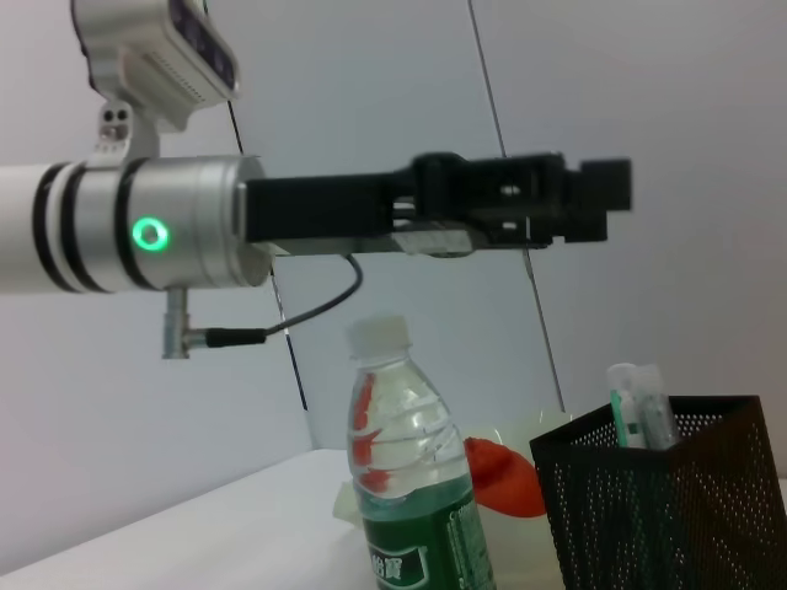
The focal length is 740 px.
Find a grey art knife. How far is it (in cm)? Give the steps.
Position in the image: (654, 413)
Endpoints: (637, 412), (669, 402)
Apparent size = √((669 − 637)² + (412 − 402)²) = 34 px
Real size ≈ 1.5 cm
Depth = focal length × real size ÷ apparent size = 740 × 1.5 ÷ 34 = 32.6 cm
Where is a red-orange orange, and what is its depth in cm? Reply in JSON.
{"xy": [504, 479], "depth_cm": 48.2}
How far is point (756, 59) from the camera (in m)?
0.472
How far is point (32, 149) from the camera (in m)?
0.780
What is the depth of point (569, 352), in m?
0.624
